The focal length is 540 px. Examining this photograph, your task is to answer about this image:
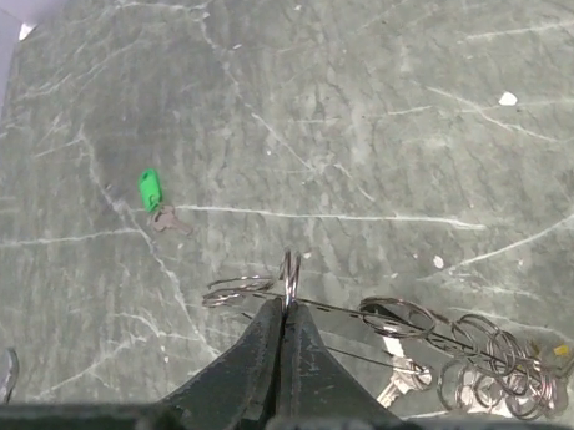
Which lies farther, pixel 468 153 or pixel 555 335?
pixel 468 153

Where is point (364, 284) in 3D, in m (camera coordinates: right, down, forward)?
(0.049, 0.044, 0.336)

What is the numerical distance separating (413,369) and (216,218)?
20.7cm

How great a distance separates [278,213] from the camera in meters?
0.399

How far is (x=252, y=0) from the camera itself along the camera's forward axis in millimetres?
509

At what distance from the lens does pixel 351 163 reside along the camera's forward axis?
37.5 cm

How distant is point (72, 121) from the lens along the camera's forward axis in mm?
636

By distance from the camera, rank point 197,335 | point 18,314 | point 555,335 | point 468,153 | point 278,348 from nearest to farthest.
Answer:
point 278,348, point 555,335, point 468,153, point 197,335, point 18,314

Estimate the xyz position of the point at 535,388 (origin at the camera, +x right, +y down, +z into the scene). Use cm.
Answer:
(12.4, 8.6, 25.7)

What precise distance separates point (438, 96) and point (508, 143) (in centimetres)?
6.2

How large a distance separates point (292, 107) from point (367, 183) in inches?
4.12

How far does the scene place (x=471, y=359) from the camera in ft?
0.924

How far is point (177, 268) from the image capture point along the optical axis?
44.5cm

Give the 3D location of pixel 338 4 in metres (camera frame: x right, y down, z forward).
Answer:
(0.042, -0.167, 0.438)

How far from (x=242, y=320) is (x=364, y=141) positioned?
15.3cm

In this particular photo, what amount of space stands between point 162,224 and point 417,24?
0.861 feet

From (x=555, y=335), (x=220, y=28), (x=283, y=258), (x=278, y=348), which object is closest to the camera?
(x=278, y=348)

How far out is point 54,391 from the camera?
48.7cm

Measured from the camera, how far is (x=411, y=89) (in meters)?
0.366

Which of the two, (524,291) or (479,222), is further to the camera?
(479,222)

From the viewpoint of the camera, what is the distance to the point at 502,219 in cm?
29.8

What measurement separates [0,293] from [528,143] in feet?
1.846

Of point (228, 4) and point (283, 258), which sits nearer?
point (283, 258)
